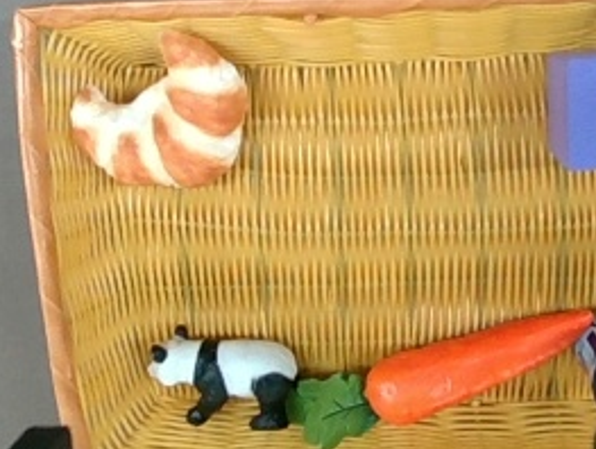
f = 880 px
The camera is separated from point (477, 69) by 515 millimetres.
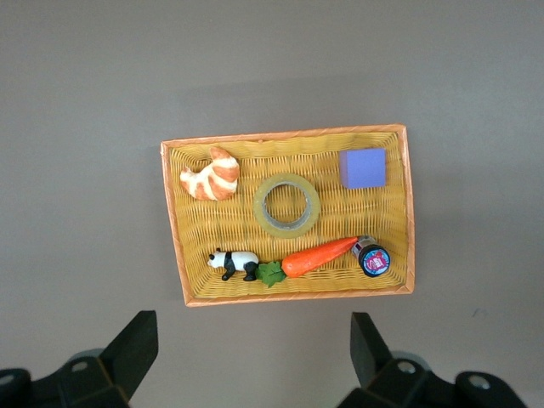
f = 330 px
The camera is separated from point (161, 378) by 661 millimetres.
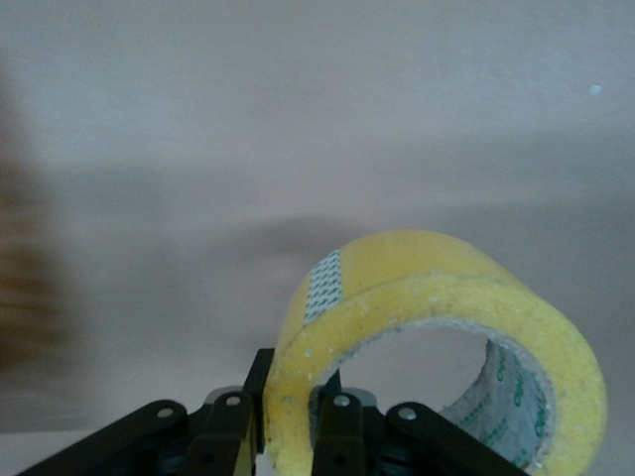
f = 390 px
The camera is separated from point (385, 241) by 142 millimetres.
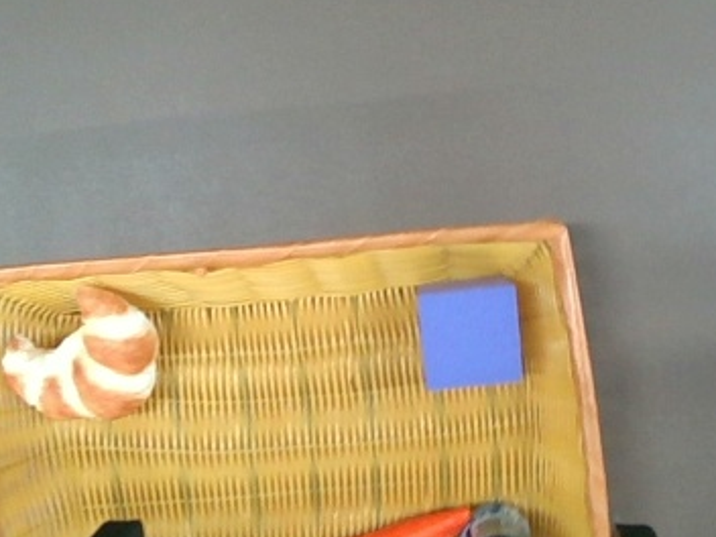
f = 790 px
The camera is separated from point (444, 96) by 545 millimetres.
